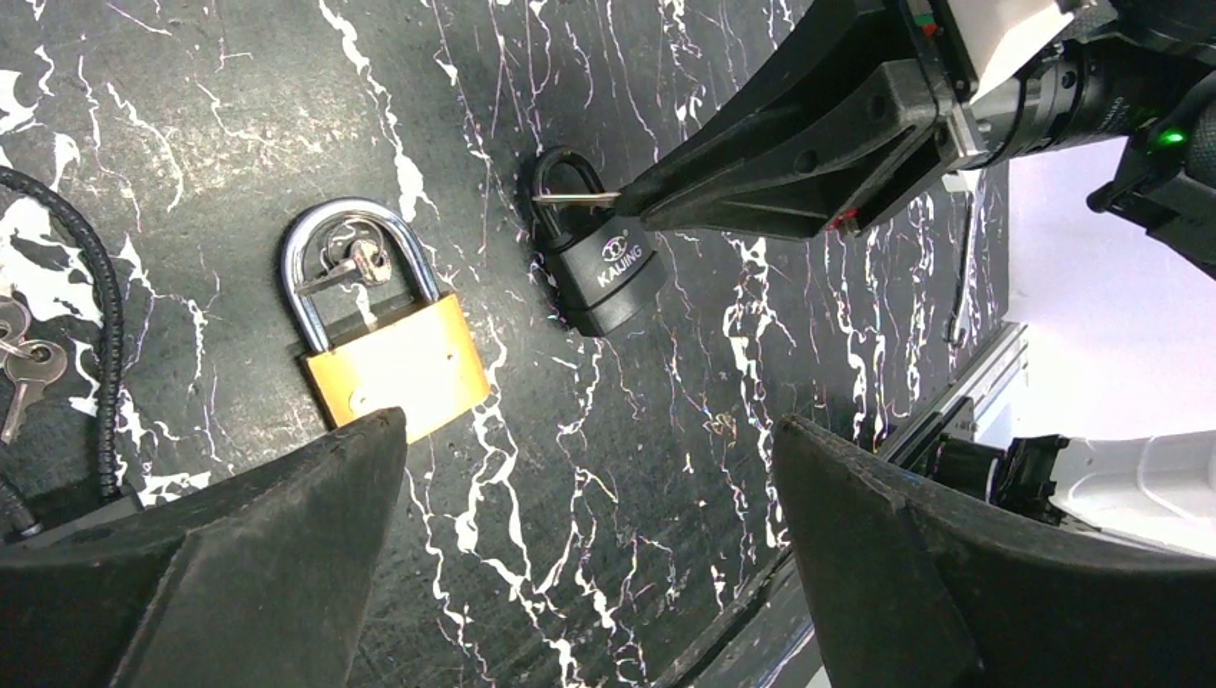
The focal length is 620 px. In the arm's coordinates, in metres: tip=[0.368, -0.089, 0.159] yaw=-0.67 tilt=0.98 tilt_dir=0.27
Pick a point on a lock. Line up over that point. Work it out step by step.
Lock: at (407, 366)
Going straight down, the gripper lands at: (378, 359)
Gap right in the image: about 0.012 m
Gap up in the image: about -0.003 m
Image right, in the arm's axes = (cos(yaw), sin(yaw)) = (cos(-0.67), sin(-0.67)) = (0.784, -0.621)
Image up, in the arm's axes = (-sin(yaw), cos(yaw)) = (0.621, 0.784)
Move = gap right * image right + gap up * image up = 0.012 * (0.784, -0.621) + (-0.003) * (0.621, 0.784) = (0.008, -0.010) m
New position = tip + move = (0.368, -0.089) + (0.008, -0.010) = (0.376, -0.099) m
Length of the move = sqrt(0.008^2 + (-0.010)^2) = 0.013 m
Lined up before the move (within 0.02 m)? 0.013 < 0.02, so yes
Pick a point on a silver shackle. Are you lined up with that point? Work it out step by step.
Silver shackle: at (336, 211)
Going straight down, the gripper lands at: (378, 359)
Gap right in the image: about -0.011 m
Gap up in the image: about 0.058 m
Image right, in the arm's axes = (cos(yaw), sin(yaw)) = (cos(-0.67), sin(-0.67)) = (0.784, -0.621)
Image up, in the arm's axes = (-sin(yaw), cos(yaw)) = (0.621, 0.784)
Move = gap right * image right + gap up * image up = -0.011 * (0.784, -0.621) + 0.058 * (0.621, 0.784) = (0.027, 0.052) m
New position = tip + move = (0.368, -0.089) + (0.027, 0.052) = (0.395, -0.037) m
Length of the move = sqrt(0.027^2 + 0.052^2) = 0.059 m
Lined up (within 0.02 m)? 0.059 >= 0.02, so no
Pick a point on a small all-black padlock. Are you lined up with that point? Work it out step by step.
Small all-black padlock: at (592, 242)
Going straight down, the gripper lands at: (378, 359)
Gap right in the image: about 0.102 m
Gap up in the image: about 0.047 m
Image right, in the arm's axes = (cos(yaw), sin(yaw)) = (cos(-0.67), sin(-0.67)) = (0.784, -0.621)
Image up, in the arm's axes = (-sin(yaw), cos(yaw)) = (0.621, 0.784)
Move = gap right * image right + gap up * image up = 0.102 * (0.784, -0.621) + 0.047 * (0.621, 0.784) = (0.109, -0.026) m
New position = tip + move = (0.368, -0.089) + (0.109, -0.026) = (0.477, -0.115) m
Length of the move = sqrt(0.109^2 + (-0.026)^2) = 0.112 m
Lined up (within 0.02 m)? 0.112 >= 0.02, so no
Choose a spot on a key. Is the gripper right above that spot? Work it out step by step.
Key: at (36, 371)
Going straight down, the gripper lands at: (378, 359)
Gap right in the image: about -0.101 m
Gap up in the image: about 0.005 m
Image right, in the arm's axes = (cos(yaw), sin(yaw)) = (cos(-0.67), sin(-0.67)) = (0.784, -0.621)
Image up, in the arm's axes = (-sin(yaw), cos(yaw)) = (0.621, 0.784)
Move = gap right * image right + gap up * image up = -0.101 * (0.784, -0.621) + 0.005 * (0.621, 0.784) = (-0.076, 0.067) m
New position = tip + move = (0.368, -0.089) + (-0.076, 0.067) = (0.292, -0.022) m
Length of the move = sqrt((-0.076)^2 + 0.067^2) = 0.101 m
Lined up (within 0.02 m)? 0.101 >= 0.02, so no
